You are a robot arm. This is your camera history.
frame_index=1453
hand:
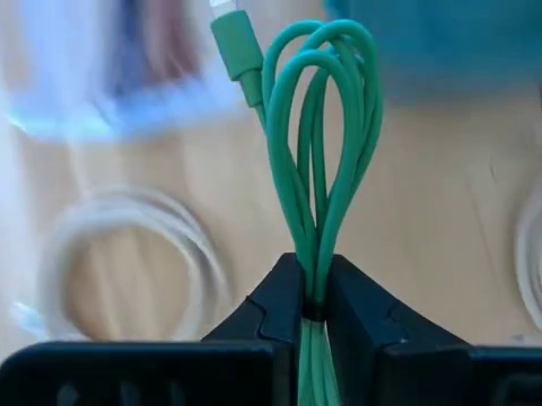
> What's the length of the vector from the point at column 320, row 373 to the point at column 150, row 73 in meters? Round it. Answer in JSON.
{"result_m": 0.25}
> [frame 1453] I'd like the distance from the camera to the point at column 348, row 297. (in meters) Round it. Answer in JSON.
{"result_m": 0.08}
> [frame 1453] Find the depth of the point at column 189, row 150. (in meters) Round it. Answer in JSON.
{"result_m": 0.27}
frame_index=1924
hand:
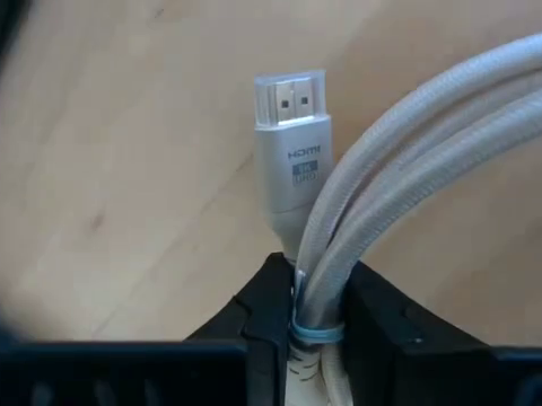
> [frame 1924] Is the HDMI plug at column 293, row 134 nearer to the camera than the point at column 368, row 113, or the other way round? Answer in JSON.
{"result": "HDMI plug at column 293, row 134"}
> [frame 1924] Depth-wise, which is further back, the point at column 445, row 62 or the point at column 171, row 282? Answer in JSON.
{"result": "point at column 171, row 282"}
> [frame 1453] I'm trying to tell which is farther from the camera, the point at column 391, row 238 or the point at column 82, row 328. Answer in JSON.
{"result": "point at column 82, row 328"}
